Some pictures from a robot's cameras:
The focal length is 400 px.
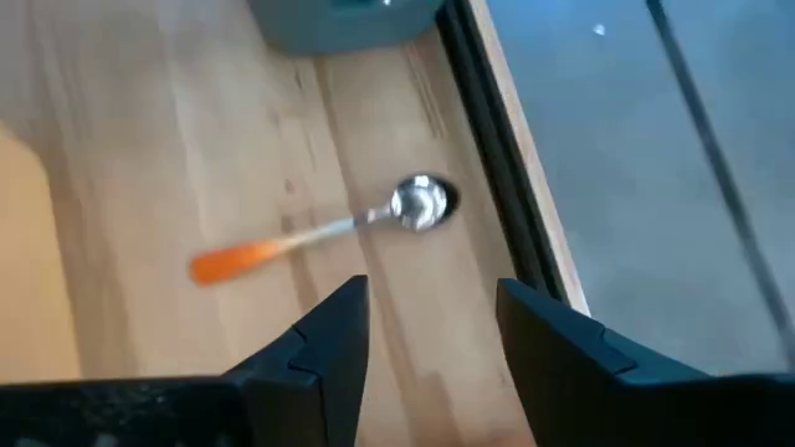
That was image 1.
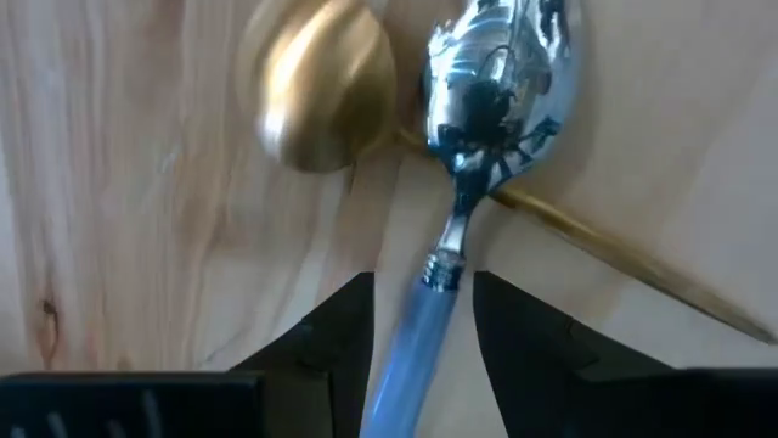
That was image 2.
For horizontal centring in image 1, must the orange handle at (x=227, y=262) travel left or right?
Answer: right
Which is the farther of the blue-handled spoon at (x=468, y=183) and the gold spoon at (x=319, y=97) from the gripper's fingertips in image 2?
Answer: gold spoon
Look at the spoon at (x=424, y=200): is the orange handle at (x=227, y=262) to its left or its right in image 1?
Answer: left
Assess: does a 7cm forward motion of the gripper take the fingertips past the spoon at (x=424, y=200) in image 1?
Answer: no
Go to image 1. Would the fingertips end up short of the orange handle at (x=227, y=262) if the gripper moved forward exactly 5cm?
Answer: yes
